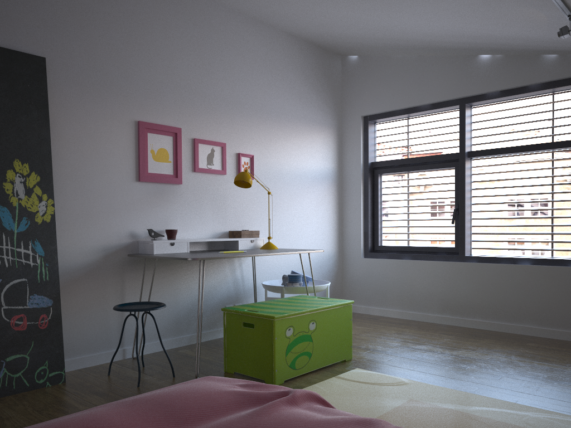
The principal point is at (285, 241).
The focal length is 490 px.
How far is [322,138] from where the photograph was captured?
205 inches

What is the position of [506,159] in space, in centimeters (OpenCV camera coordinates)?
(200, -74, 447)

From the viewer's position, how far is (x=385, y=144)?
5302 mm

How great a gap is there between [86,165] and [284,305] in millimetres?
1634

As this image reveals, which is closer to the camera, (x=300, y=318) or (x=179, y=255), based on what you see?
(x=300, y=318)

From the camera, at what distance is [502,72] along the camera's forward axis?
14.1 feet

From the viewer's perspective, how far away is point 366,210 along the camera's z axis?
5.34 metres

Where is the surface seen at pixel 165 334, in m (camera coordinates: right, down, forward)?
(-0.93, 0.72, 3.81)

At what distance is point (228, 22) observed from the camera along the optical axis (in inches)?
167

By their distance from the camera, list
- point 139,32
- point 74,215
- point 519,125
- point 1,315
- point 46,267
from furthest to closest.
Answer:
1. point 519,125
2. point 139,32
3. point 74,215
4. point 46,267
5. point 1,315

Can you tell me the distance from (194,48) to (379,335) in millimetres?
2835

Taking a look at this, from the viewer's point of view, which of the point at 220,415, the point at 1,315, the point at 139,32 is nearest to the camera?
the point at 220,415

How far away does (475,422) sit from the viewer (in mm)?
2331

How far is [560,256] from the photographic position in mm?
4194

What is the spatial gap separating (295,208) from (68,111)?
2.32 meters

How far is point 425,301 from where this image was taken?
15.9 feet

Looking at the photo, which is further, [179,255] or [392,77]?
[392,77]

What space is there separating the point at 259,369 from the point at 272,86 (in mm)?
2783

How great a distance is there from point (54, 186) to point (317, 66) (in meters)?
3.05

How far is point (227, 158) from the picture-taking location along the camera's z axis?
424 centimetres

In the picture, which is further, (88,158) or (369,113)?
(369,113)

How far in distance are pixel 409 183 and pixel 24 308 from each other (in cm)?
373

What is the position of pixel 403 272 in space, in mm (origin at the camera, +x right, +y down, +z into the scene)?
(1199, 320, 4996)
